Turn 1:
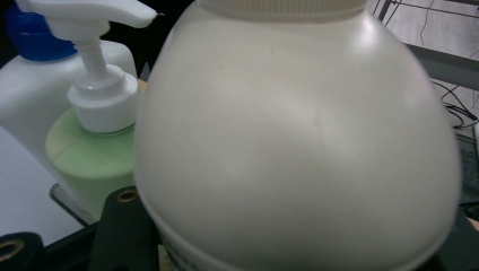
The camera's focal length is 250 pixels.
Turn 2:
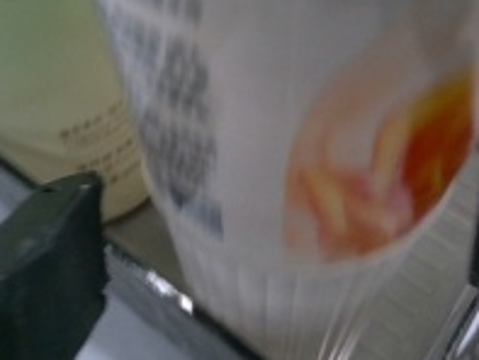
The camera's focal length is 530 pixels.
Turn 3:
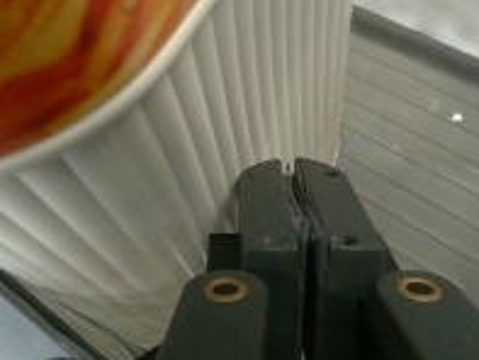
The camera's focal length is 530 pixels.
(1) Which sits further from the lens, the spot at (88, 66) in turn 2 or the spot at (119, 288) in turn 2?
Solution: the spot at (119, 288) in turn 2
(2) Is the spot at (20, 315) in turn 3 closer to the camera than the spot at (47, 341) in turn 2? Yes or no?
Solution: no
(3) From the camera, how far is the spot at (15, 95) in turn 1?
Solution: 15.1 cm
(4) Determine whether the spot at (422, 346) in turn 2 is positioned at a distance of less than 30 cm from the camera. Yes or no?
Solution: yes
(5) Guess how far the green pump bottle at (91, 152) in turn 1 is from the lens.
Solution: 12.8 cm
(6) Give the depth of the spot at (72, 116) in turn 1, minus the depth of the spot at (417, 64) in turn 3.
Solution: -4.5 cm
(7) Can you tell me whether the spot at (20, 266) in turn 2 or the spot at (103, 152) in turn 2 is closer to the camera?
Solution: the spot at (20, 266) in turn 2
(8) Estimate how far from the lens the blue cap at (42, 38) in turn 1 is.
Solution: 15.5 cm
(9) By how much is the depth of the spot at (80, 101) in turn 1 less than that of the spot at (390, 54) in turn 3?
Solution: 7.2 cm
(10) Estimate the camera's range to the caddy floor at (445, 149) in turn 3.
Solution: 17.5 cm
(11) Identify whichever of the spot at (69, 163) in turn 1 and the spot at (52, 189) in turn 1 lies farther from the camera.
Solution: the spot at (52, 189) in turn 1
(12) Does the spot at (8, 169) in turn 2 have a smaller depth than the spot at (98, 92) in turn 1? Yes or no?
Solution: no
